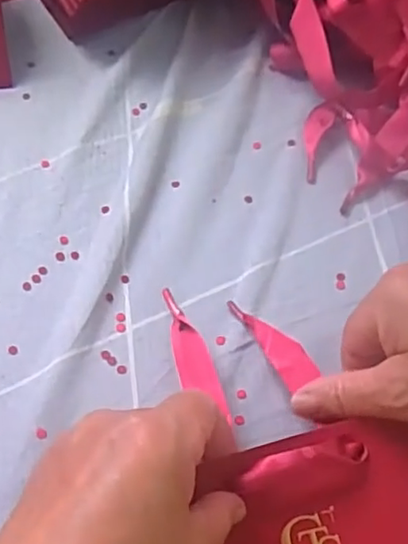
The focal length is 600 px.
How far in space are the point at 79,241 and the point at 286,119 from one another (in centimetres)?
16.8

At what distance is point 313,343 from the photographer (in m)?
0.348

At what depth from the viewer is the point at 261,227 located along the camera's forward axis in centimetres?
39.1

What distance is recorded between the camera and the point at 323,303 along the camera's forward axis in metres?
0.363

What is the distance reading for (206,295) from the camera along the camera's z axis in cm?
36.0

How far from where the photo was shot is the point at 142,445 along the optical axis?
19.7cm

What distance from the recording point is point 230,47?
1.583 feet

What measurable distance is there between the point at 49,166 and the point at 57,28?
135 mm

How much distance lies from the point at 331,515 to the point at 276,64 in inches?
13.00

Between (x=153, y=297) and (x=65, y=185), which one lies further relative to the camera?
(x=65, y=185)

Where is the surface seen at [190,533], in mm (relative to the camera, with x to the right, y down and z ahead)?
(-5, 92, 199)

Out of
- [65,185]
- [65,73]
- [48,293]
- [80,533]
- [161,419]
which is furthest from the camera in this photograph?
[65,73]

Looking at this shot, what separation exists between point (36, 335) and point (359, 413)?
0.594 ft

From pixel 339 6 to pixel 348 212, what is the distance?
137 millimetres

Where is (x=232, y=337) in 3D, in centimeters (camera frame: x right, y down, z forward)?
(1.6, 3.8, 34.3)

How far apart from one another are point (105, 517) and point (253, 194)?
0.265 m

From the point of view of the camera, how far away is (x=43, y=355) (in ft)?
1.083

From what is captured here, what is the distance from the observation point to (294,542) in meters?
0.260

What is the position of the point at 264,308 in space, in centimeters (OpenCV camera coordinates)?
(3.5, 2.3, 35.7)

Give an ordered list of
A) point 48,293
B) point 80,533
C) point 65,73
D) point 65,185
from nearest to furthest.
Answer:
point 80,533 → point 48,293 → point 65,185 → point 65,73

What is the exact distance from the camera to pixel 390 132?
42.0 cm

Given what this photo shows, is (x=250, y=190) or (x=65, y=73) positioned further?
(x=65, y=73)

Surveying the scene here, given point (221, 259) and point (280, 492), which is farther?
point (221, 259)
